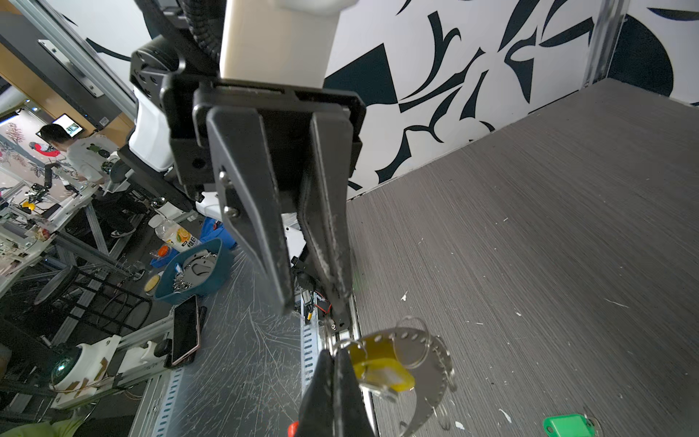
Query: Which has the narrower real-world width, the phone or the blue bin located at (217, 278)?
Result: phone
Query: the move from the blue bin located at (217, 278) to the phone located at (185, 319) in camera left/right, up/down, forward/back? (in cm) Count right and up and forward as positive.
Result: [-6.6, -9.6, -4.1]
